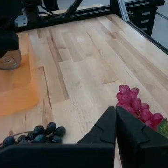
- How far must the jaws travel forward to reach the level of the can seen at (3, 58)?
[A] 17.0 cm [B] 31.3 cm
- [B] 31.3 cm
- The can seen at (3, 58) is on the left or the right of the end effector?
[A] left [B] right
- [A] left
